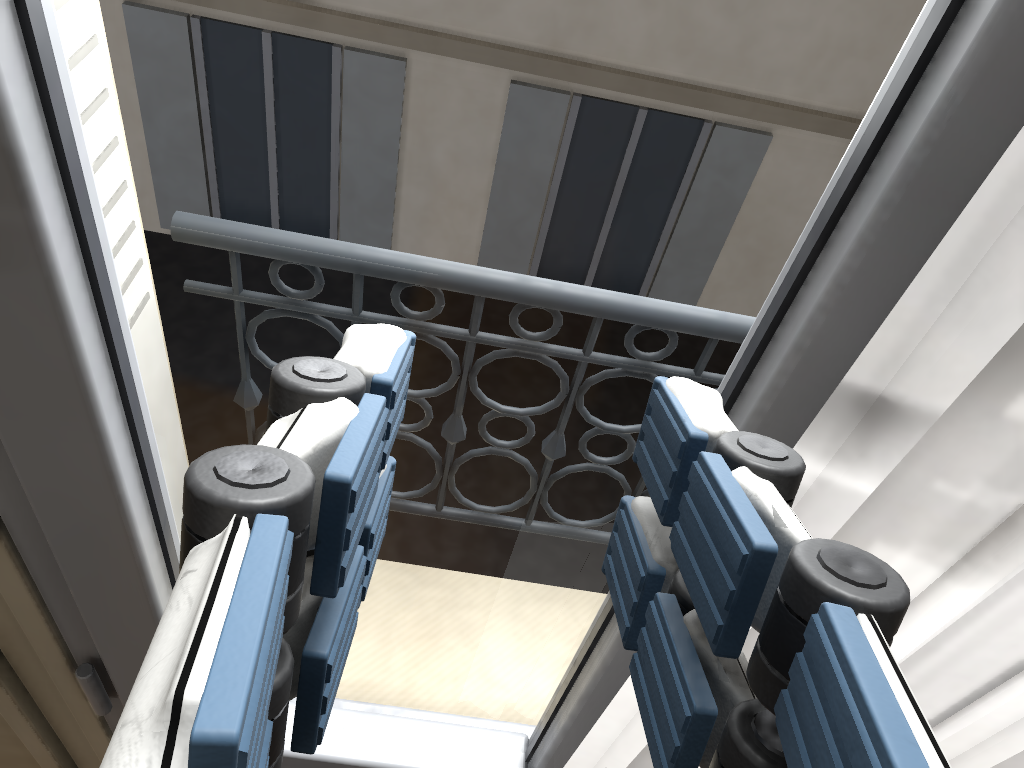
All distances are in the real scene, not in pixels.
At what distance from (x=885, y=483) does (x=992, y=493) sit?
2.7 cm

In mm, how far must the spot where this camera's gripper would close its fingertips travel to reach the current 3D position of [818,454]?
100

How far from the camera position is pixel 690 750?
116 millimetres

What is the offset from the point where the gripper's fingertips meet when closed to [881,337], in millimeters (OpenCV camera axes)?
(84, -33, 32)

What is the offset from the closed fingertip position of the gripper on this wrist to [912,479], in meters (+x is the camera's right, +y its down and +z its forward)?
(0.115, 0.005, 0.081)

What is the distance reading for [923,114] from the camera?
25.5 centimetres

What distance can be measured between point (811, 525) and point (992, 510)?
0.172 ft

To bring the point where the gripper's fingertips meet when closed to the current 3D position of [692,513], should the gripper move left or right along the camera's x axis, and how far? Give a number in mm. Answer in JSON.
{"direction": "right", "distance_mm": 28}

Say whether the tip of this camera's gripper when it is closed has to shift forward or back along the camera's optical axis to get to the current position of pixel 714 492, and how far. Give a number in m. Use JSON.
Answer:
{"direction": "back", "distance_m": 0.029}

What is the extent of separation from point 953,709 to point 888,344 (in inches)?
8.72

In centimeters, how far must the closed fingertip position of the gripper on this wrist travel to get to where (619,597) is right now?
3.1

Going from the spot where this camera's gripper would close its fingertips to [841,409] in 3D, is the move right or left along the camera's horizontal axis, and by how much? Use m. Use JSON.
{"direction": "right", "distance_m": 0.081}

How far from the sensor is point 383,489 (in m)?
0.153

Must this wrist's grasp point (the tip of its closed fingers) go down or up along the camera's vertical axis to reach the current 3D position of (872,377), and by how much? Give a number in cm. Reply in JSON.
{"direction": "up", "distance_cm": 2.4}

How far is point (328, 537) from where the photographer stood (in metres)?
0.102

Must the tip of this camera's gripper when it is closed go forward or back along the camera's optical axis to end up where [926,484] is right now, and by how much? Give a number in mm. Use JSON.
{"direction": "forward", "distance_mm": 80}

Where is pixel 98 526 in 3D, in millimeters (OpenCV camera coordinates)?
(-238, 82, 454)

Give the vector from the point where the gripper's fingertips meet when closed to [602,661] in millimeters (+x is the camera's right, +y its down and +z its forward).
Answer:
(61, 168, 394)

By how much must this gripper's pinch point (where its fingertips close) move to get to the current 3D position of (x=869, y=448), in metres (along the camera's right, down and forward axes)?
(0.089, -0.007, 0.049)

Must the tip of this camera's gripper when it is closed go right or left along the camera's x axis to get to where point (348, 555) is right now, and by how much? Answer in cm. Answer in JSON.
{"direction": "left", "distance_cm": 2.3}
